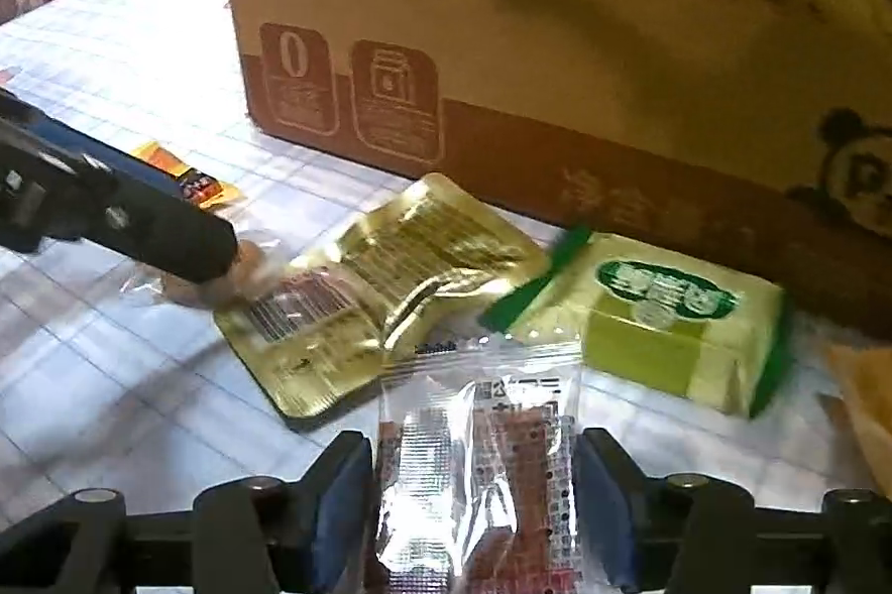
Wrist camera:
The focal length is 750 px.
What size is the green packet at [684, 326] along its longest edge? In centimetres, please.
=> I'd say 6.8 cm.
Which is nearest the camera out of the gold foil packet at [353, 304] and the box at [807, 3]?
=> The closer one is the box.
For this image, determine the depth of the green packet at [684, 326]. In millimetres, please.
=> Around 181 mm.
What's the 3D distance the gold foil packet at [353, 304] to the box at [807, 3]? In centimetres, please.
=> They're about 14.3 cm apart.
